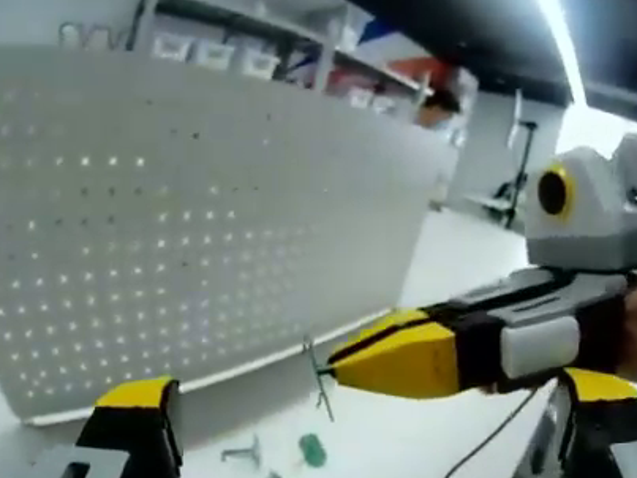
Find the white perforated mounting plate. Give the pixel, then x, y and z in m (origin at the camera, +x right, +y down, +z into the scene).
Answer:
[171,231], at (-0.143, -0.005, 0.305)

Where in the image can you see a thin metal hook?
(318, 374)

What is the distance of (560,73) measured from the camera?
3.367 metres

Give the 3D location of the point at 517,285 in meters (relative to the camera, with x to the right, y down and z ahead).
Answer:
(0.101, 0.025, 0.150)

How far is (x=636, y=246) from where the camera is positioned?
10.2cm

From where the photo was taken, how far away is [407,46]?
3.768m

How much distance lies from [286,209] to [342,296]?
0.207 metres

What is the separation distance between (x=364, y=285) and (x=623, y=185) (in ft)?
1.584

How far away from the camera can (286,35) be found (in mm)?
2464

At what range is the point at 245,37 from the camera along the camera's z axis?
2512 millimetres

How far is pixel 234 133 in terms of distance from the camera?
0.311 m

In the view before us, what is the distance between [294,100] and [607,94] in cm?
526.8

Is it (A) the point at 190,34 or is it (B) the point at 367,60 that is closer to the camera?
(A) the point at 190,34

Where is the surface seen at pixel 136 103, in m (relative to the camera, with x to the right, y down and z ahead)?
(-0.156, -0.108, 0.235)

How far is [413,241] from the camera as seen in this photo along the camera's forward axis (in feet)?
2.117

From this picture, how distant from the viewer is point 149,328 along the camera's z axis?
32.0 cm

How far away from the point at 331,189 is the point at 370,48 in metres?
3.760

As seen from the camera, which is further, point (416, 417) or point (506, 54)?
point (506, 54)

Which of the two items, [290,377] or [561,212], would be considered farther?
[290,377]
